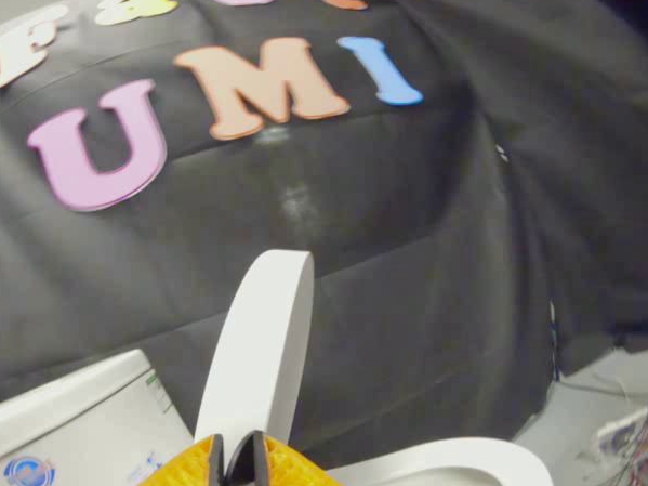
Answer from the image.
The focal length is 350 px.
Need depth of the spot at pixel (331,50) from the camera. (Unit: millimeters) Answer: 843 millimeters
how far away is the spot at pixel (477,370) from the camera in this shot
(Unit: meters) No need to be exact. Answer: 0.83 meters
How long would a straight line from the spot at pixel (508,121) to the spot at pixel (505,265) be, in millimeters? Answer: 549 millimeters
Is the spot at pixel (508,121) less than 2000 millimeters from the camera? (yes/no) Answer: yes
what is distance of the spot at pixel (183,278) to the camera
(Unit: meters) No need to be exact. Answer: 0.66 meters
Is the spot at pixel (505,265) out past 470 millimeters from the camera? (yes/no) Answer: yes
